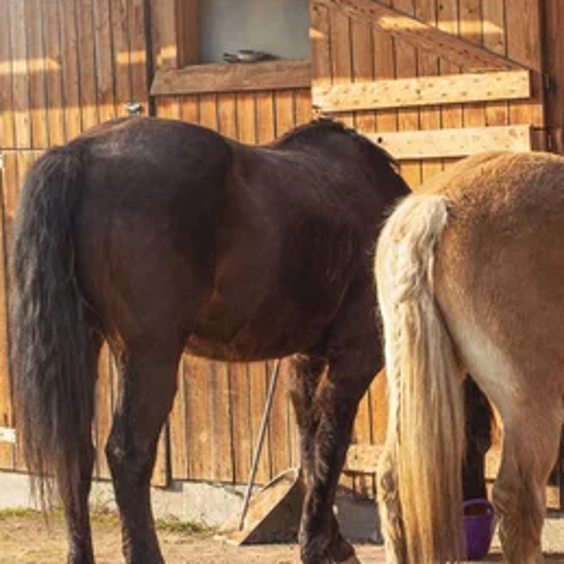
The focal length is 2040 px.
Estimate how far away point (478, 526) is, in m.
8.61
